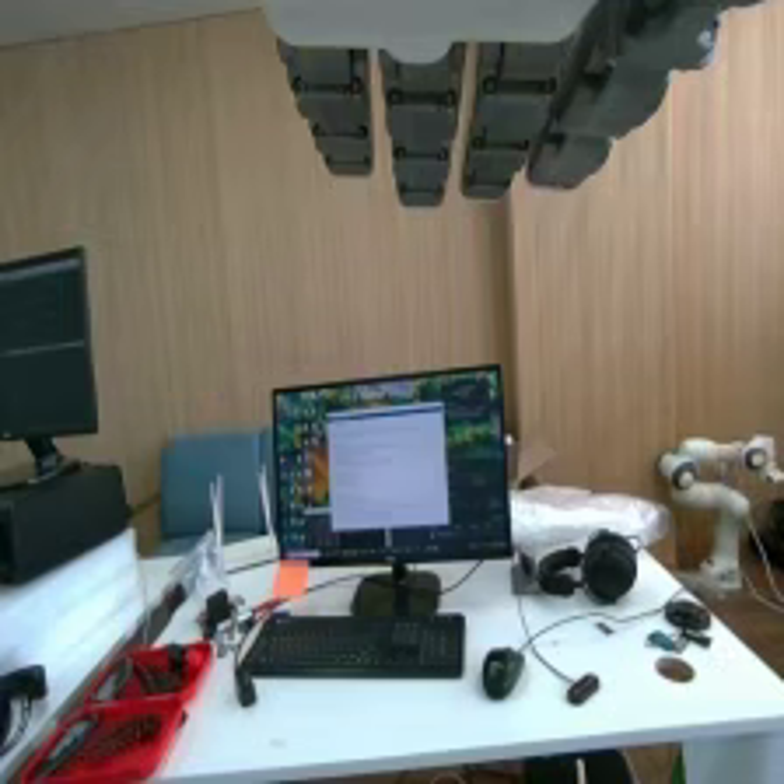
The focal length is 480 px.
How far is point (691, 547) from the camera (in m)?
2.68
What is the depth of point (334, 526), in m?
1.14
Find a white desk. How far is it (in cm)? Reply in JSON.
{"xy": [334, 736], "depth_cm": 78.7}
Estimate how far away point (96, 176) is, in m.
2.76
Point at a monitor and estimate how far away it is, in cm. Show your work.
Position in the image: (390, 463)
Edges: (279, 480), (506, 471)
Span in the image = sqrt((506 - 279)**2 + (480 - 471)**2) = 227 px
Real span ~ 53.8 cm
Distance from the camera = focal length * real span / span in the image = 480 * 53.8 / 227 = 113.8 cm
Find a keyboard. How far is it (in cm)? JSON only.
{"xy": [355, 645], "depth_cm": 97.2}
